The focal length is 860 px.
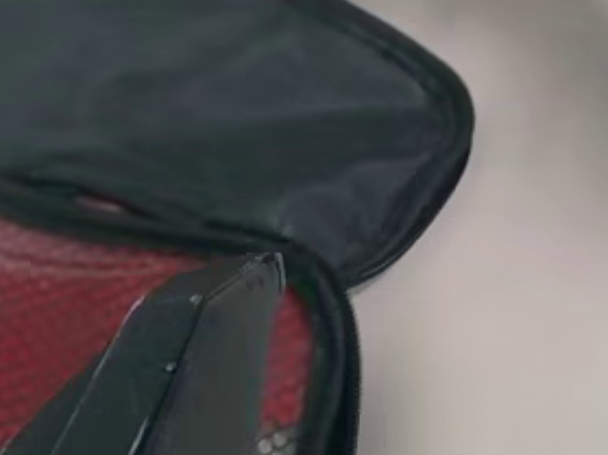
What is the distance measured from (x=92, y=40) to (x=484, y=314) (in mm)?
180

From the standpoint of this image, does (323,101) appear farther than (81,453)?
Yes

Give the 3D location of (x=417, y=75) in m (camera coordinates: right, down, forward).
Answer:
(0.041, -0.055, 0.307)

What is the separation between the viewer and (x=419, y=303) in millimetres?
245

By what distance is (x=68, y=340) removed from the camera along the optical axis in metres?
0.228

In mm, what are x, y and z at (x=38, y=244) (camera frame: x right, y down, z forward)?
(-71, 5, 249)

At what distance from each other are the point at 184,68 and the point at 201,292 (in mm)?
243

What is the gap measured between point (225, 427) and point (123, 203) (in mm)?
189

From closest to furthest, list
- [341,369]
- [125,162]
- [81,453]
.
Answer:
[81,453] < [341,369] < [125,162]

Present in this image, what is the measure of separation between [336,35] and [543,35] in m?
0.087

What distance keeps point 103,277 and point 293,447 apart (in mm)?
75

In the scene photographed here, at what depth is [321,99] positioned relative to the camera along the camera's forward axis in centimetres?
30.0

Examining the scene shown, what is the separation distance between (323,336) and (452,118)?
110mm

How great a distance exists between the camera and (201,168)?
273 millimetres

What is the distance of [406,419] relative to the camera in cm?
21.7

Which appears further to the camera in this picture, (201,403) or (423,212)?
(423,212)

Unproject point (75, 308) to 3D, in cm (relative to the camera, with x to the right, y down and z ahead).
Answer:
(-5.8, 2.1, 23.6)

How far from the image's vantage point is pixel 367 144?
0.280m

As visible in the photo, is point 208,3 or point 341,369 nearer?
point 341,369

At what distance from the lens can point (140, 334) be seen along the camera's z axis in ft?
0.255

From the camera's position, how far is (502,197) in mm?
276

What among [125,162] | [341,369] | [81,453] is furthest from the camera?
[125,162]

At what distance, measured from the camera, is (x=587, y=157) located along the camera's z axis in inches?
11.39
